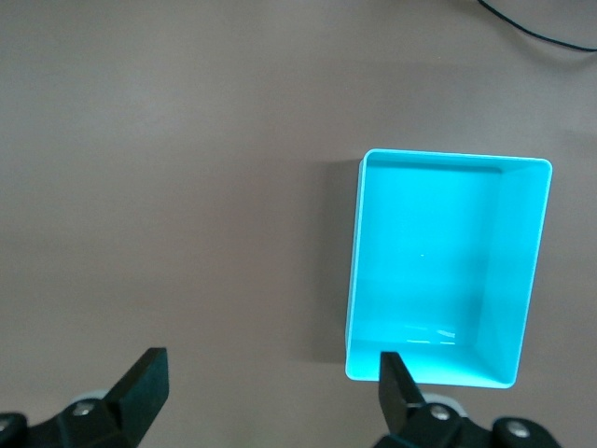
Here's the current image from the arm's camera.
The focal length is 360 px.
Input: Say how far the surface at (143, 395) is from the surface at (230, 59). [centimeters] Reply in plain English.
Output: I'd say 51.0 cm.
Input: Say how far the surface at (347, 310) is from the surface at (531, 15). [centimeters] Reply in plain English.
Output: I'd say 51.1 cm.
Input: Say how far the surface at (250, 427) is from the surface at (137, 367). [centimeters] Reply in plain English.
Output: I'd say 58.9 cm.
